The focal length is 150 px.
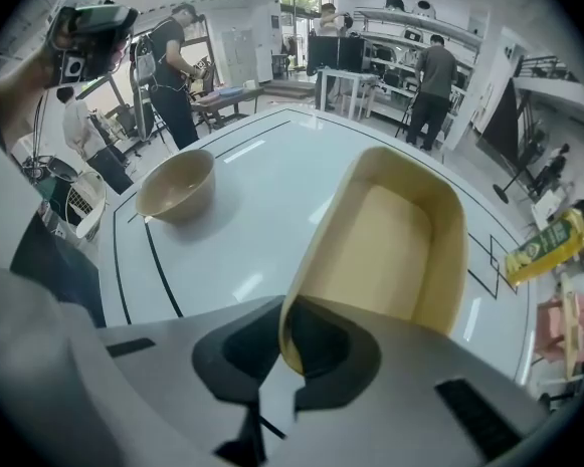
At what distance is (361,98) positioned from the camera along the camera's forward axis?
5.346 ft

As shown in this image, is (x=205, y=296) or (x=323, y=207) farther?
(x=323, y=207)

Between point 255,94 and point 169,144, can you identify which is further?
point 169,144

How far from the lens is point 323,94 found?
5.580 feet

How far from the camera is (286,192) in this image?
197 mm

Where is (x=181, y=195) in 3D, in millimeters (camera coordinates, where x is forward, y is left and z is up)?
(190, 165, 54)

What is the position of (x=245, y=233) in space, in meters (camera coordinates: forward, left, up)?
(0.169, 0.053, 0.000)

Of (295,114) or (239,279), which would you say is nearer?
(239,279)

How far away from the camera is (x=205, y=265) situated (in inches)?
5.91

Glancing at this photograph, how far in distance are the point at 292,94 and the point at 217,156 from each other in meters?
3.861

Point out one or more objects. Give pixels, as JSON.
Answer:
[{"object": "wooden container", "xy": [391, 248]}]

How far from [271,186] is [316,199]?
65 mm

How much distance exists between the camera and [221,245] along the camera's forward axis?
16.1 centimetres

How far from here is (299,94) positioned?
8.513ft

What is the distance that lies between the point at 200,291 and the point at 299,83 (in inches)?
188.76

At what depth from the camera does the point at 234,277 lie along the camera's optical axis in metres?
0.144

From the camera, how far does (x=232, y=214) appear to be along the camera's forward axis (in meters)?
0.182

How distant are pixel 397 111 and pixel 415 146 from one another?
107.1 cm
